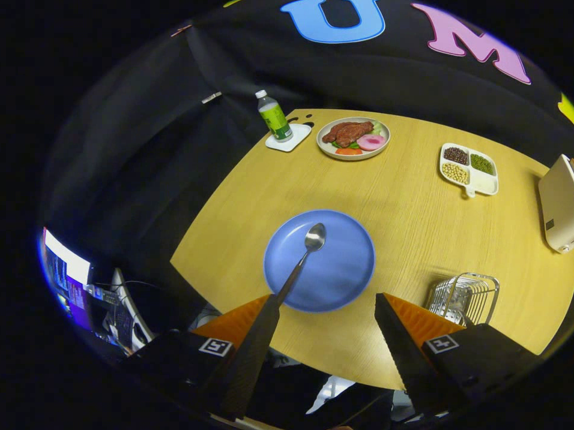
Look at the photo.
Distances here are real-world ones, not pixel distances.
(1) Estimate the distance that separates the spot at (422,143) and the spot at (378,144). Roughly is fine.
Solution: 0.13 m
(2) Is the separation between the spot at (335,333) and the camera under 0.39 m? Answer yes or no.
Solution: yes
(3) Depth estimate for the spot at (229,263), please. Roughly is fine.
Solution: 0.42 m
(4) The spot at (481,285) or the spot at (209,132): which one is nearer the camera?
Solution: the spot at (481,285)
(5) Please determine how far apart the spot at (274,160) and the spot at (481,285) are. Roughly is fine.
Solution: 0.61 m
(6) From the spot at (209,132), how far is the spot at (229,263)? Roughly is fine.
Solution: 0.76 m
(7) what depth is the spot at (422,143) at
Roughly is fine.
Solution: 0.41 m
(8) Which has the lower depth value, the spot at (378,144) or the spot at (274,160)?
Solution: the spot at (378,144)
